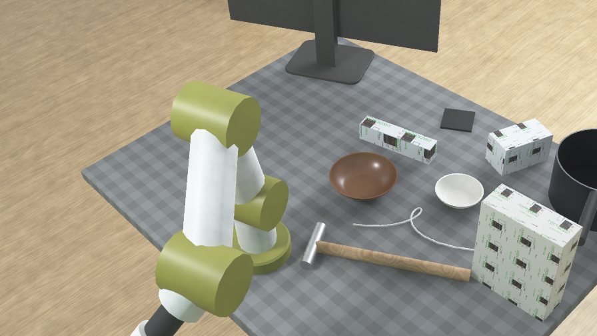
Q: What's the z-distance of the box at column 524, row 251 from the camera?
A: Maybe 121 centimeters.
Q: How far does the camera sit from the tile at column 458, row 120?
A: It's roughly 171 centimeters from the lens.
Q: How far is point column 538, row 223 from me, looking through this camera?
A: It's roughly 117 centimeters from the lens.
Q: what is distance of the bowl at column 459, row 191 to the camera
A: About 153 centimeters.
